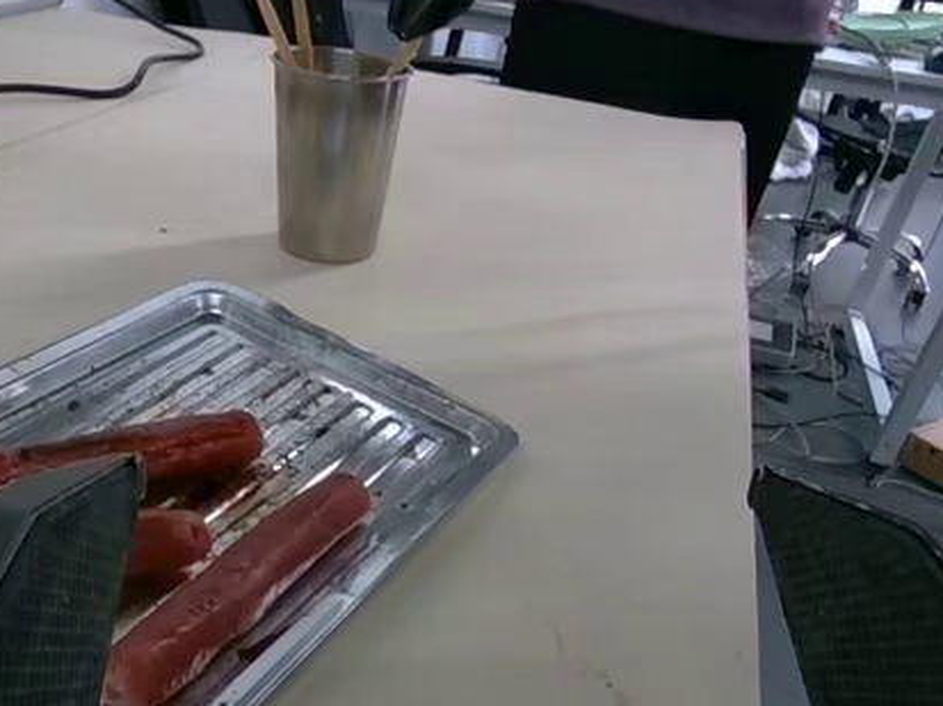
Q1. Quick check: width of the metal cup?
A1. Around 52 millimetres

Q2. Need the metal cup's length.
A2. Around 96 millimetres

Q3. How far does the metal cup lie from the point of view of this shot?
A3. Around 391 millimetres

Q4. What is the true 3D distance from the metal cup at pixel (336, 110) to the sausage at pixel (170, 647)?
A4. Around 274 millimetres

